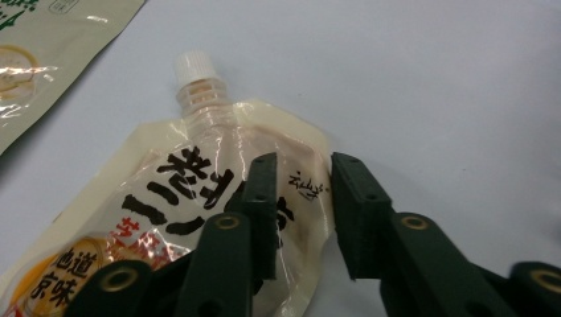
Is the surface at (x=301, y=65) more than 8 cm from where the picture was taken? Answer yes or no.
Yes.
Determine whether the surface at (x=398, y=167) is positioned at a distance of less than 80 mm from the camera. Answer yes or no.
No.
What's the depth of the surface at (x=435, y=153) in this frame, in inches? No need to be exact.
The surface at (x=435, y=153) is at a depth of 5 in.
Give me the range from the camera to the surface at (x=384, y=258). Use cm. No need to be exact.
Seen from the camera, the surface at (x=384, y=258) lies at a depth of 7 cm.
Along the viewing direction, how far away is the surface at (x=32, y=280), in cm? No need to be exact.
Measured from the camera, the surface at (x=32, y=280) is 9 cm away.
